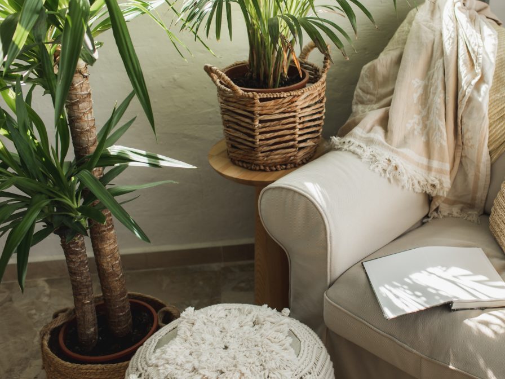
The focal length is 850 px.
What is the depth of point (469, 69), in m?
2.554
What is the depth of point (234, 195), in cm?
312.9
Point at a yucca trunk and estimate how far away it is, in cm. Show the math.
Location: (96, 229)
Edges: (78, 62), (122, 334)
Span in the image = sqrt((122 - 78)^2 + (334 - 62)^2) = 276 px
Physical span ≈ 72.7 cm
Distance = focal length * physical span / span in the image = 850 * 72.7 / 276 = 223.9 cm
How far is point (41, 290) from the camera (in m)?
3.007
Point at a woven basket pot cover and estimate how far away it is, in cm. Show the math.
Location: (271, 118)
Edges: (223, 133), (324, 101)
Span in the image = sqrt((324 - 223)^2 + (133 - 101)^2) = 106 px
Physical span ≈ 30.2 cm
Distance = focal length * physical span / span in the image = 850 * 30.2 / 106 = 242.2 cm
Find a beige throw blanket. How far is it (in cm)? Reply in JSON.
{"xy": [453, 99], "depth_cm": 255.4}
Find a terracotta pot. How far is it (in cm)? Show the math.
Location: (114, 355)
Edges: (64, 355), (158, 320)
Span in the image = sqrt((158 - 64)^2 + (355 - 320)^2) = 100 px
Physical span ≈ 26.7 cm
Distance = focal length * physical span / span in the image = 850 * 26.7 / 100 = 226.9 cm
